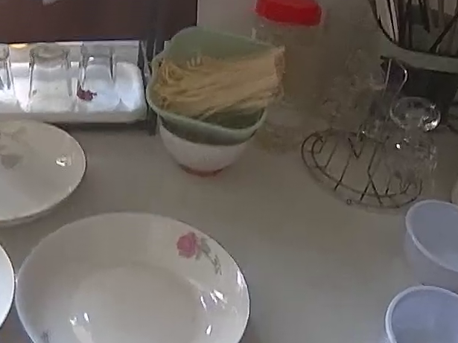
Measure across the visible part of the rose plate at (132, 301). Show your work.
True size ≈ 20.7 cm
Opposite edges: (16, 302), (251, 302)
Size in pixels = 251 - 16 = 235 px
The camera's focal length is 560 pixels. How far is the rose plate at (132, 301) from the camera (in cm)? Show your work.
Distance = focal length * true size / size in pixels = 560 * 20.7 / 235 = 49.3 cm
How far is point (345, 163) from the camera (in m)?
0.735
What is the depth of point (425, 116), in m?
0.602
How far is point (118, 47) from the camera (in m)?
0.699
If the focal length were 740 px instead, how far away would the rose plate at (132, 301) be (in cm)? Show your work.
Distance = focal length * true size / size in pixels = 740 * 20.7 / 235 = 65.2 cm
